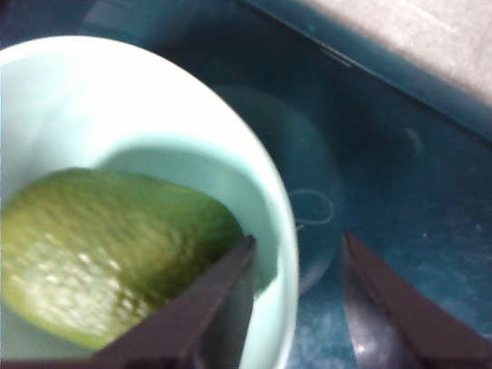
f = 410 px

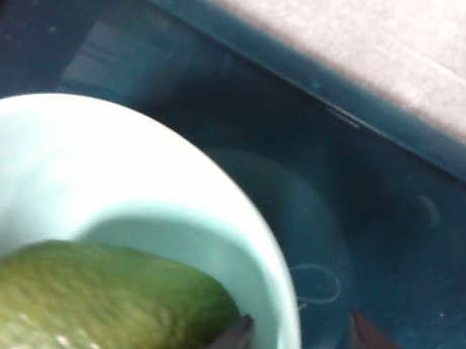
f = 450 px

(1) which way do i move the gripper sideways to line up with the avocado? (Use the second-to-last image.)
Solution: Left.
